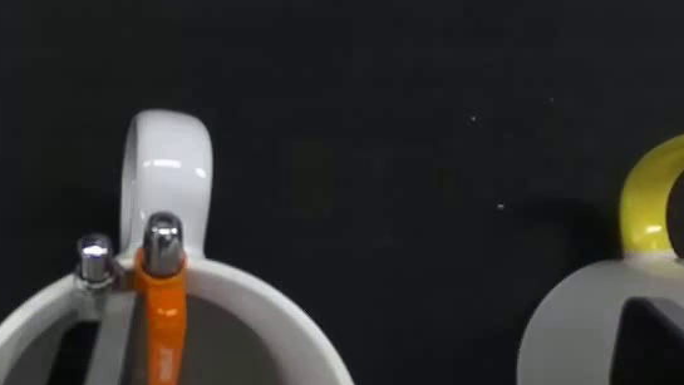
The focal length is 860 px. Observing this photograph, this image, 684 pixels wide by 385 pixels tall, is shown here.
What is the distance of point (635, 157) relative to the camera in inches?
12.70

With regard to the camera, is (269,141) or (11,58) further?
(269,141)

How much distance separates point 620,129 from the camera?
32.2 cm

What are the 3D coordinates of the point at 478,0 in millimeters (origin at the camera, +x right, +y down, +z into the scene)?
(46, -66, 309)

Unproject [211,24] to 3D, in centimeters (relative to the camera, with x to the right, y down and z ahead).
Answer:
(-4.3, -5.5, 27.9)

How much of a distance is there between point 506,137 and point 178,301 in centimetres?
17.3

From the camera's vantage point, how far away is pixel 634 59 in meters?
0.326

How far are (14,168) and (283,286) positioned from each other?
3.69 inches

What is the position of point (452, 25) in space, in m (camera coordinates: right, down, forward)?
(0.036, -0.057, 0.306)

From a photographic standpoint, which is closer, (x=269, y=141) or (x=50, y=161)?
(x=50, y=161)

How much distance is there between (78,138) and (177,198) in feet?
0.302

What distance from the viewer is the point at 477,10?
30.9cm

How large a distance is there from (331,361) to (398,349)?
0.377 feet

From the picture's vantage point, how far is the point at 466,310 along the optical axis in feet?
0.979

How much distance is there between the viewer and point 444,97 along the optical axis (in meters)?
0.303

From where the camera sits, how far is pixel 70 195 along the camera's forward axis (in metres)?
0.261

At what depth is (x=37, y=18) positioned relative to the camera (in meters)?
0.262

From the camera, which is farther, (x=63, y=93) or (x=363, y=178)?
(x=363, y=178)

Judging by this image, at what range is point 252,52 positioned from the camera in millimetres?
283

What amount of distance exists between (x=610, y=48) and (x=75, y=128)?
0.189m
